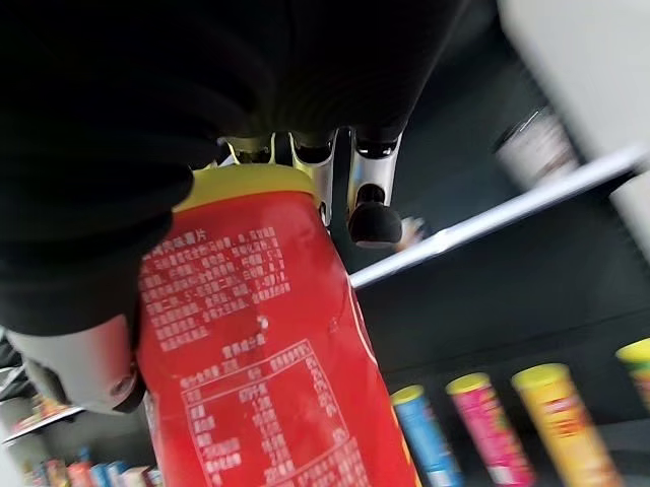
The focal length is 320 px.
Of the spot at pixel column 258, row 428 and the spot at pixel column 143, row 208, the shallower in depth is the spot at pixel column 143, row 208.
Relative to the camera, the spot at pixel column 270, row 114 sits at a depth of 7.0 centimeters.
The distance from the spot at pixel column 319, row 75 to the spot at pixel column 258, row 428 is 7.9 centimeters.
Comparing the spot at pixel column 237, row 245 and the spot at pixel column 49, row 210, the more distant object is the spot at pixel column 237, row 245.
The spot at pixel column 184, row 333 appears at a camera distance of 7.9 centimeters.
The spot at pixel column 319, row 75 is at a depth of 6.4 centimeters.
